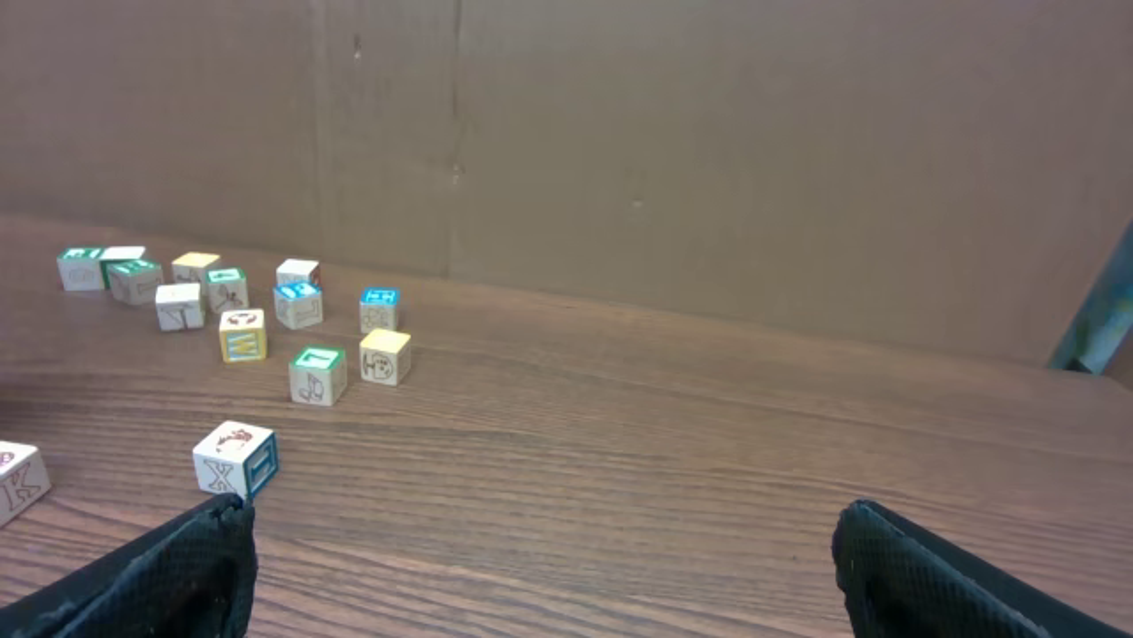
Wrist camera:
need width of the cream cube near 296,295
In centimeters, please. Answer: 3.8 centimeters
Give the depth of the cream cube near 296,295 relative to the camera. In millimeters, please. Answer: 493 millimeters
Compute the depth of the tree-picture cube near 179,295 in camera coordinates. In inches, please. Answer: 18.5 inches
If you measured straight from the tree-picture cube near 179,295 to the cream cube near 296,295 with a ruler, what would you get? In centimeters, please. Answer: 9.0 centimeters
